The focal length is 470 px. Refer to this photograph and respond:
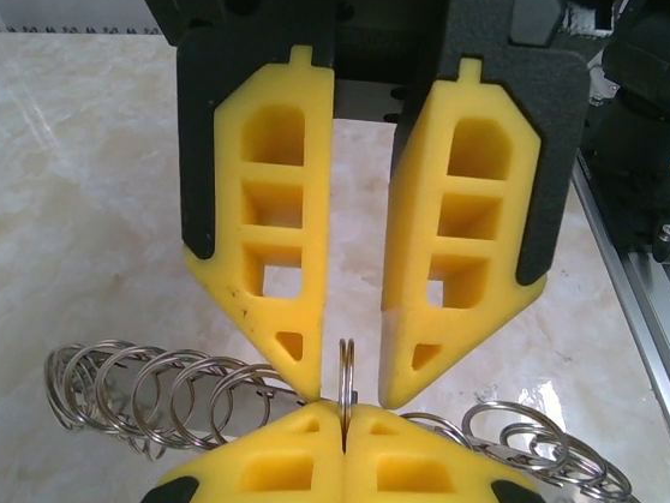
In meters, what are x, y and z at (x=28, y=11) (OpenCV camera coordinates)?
(-0.432, -0.338, 0.667)

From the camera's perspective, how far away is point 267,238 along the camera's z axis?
3.33 inches

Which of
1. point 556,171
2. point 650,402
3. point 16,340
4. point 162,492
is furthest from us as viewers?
point 16,340

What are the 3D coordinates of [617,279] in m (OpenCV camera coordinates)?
(0.206, 0.020, 0.339)

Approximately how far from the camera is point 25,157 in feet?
1.45

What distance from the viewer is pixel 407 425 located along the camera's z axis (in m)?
0.08

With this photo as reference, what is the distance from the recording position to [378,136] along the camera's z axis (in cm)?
45.3

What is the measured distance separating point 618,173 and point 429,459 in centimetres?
40.1

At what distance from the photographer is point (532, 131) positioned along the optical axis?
0.266ft

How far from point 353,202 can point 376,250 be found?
5.5 cm

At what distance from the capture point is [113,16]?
0.66 metres

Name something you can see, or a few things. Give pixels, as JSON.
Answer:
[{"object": "keyring", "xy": [162, 389]}]

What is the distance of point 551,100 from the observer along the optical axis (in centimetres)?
8.0

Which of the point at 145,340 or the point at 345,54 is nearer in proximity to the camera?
the point at 345,54

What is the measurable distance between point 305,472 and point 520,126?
0.220 ft

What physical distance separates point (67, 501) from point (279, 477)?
243 millimetres

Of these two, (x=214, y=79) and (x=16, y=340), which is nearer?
(x=214, y=79)

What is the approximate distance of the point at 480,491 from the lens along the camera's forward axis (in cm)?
6.1
